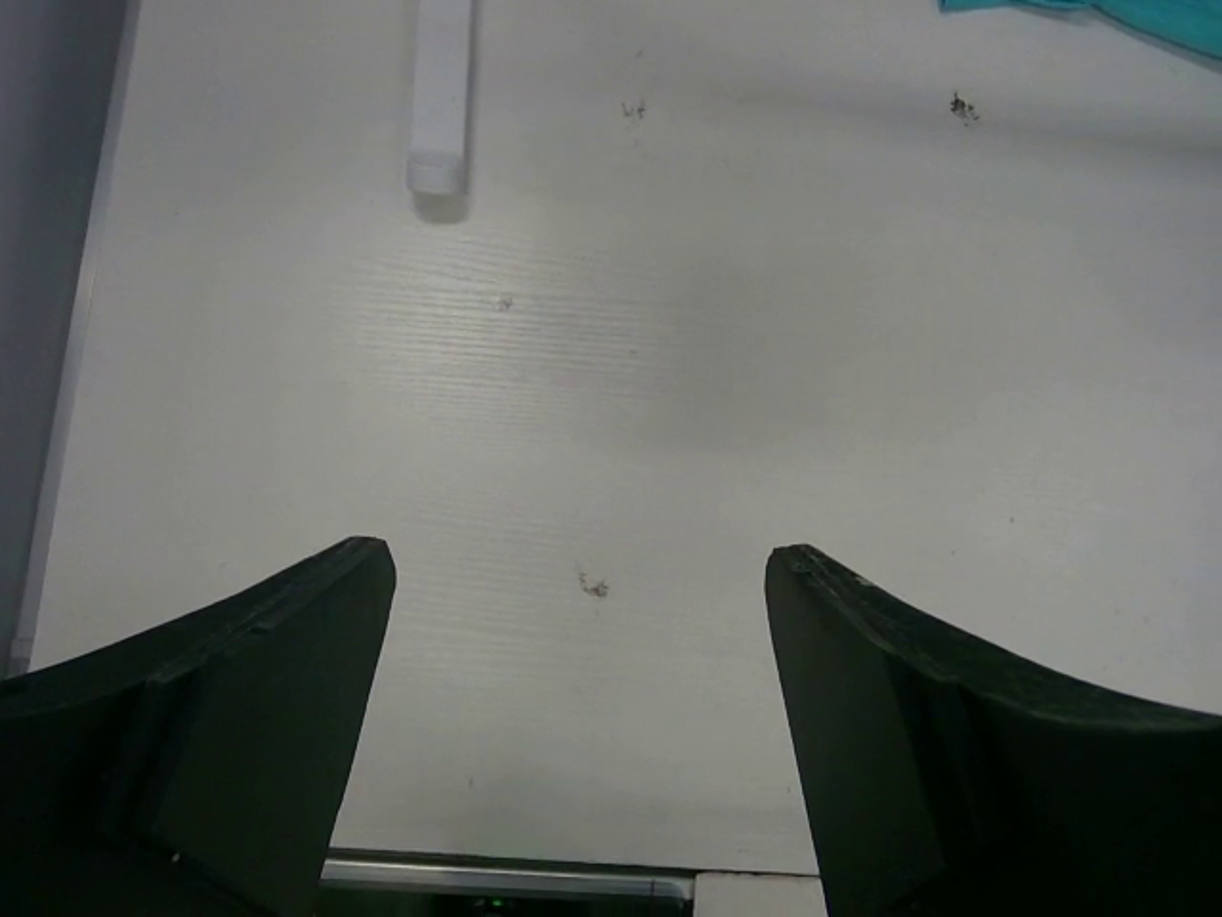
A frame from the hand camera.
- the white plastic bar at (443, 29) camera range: 40.3 centimeters.
